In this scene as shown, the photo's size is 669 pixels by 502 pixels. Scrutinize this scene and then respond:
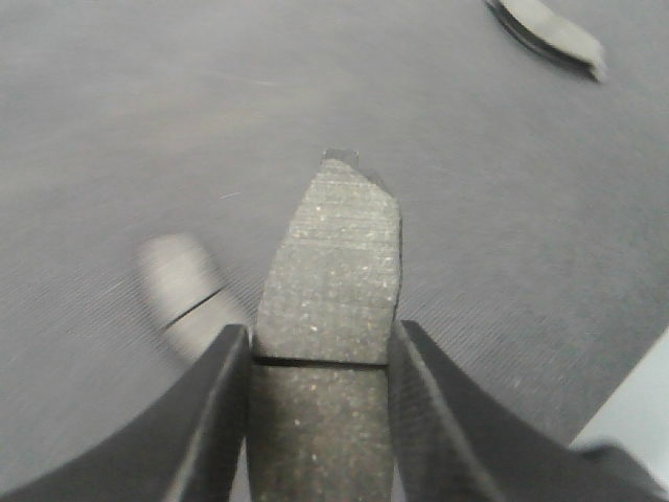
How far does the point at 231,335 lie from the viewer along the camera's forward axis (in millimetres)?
115

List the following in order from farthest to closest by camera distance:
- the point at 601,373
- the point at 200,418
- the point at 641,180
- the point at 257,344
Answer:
the point at 641,180 > the point at 601,373 > the point at 257,344 > the point at 200,418

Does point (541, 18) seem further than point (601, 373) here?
Yes

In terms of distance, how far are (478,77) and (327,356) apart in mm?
331

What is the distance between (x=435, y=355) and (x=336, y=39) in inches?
14.03

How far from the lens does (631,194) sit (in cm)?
34.5

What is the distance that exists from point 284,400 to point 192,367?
2.5 cm

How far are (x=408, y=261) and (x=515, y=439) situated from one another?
9.74 inches

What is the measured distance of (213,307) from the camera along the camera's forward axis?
11.98 inches

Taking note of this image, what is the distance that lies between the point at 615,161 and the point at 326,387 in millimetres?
324

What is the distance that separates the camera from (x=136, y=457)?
0.071 meters

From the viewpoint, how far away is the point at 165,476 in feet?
0.217

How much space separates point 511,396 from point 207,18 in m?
0.359

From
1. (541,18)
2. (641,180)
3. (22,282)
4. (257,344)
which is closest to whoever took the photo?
(257,344)

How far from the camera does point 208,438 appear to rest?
8.0 centimetres

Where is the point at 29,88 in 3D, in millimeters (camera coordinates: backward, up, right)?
(-387, 105, -217)

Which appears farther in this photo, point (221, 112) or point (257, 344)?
point (221, 112)

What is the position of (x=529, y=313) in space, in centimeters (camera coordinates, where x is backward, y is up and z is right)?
(-30.6, -5.0, 12.3)

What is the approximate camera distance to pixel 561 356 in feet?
0.967

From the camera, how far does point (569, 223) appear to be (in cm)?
33.4

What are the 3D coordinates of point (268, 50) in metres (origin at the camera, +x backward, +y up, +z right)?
(-0.406, 0.140, -0.042)

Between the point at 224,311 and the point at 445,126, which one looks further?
the point at 445,126

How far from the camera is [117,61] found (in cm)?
40.1
